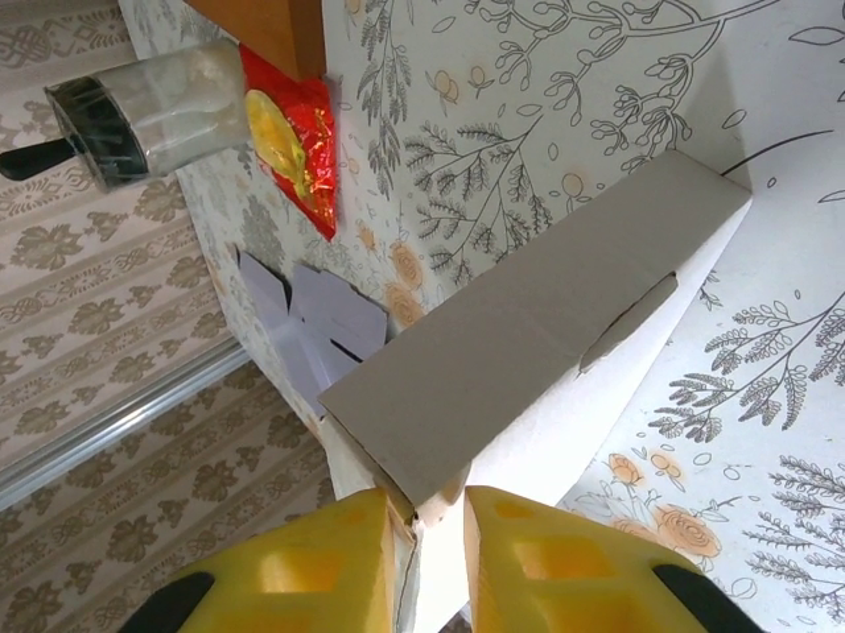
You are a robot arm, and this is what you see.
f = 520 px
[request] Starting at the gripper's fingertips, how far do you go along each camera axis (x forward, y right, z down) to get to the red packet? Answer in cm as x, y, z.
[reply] (19.0, -7.5, -14.3)
